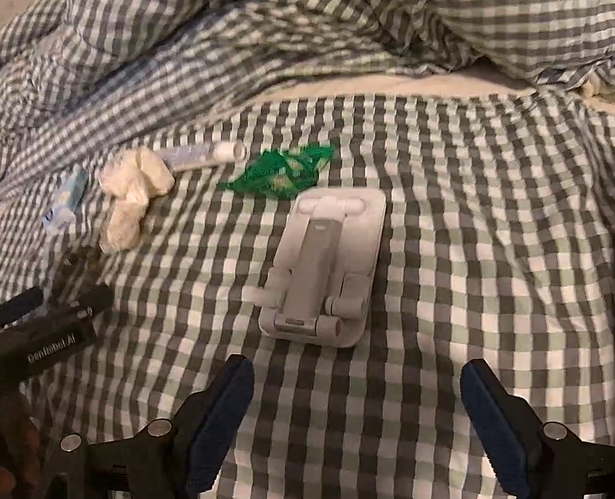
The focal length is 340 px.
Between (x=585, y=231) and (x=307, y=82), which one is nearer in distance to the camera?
(x=585, y=231)

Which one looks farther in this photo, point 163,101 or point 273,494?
point 163,101

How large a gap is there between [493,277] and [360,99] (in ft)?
0.69

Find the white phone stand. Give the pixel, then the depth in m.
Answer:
(323, 265), 0.195 m

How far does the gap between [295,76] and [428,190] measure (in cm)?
22.2

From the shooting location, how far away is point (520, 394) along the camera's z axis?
13.7 cm

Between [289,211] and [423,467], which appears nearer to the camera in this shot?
[423,467]

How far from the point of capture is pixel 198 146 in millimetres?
297

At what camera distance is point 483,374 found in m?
0.09

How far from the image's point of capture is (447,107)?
0.880ft

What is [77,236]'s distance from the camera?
0.968ft

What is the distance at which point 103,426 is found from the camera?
0.18 m

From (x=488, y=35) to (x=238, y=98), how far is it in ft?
0.89

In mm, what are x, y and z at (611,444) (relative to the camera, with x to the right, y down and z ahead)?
(153, 101, 98)

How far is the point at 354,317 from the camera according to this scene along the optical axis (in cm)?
18.0

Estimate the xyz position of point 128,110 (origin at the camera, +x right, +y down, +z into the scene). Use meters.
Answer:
(-0.219, -0.167, 0.341)

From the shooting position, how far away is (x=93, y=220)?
296 mm

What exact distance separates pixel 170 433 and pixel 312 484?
0.348 ft
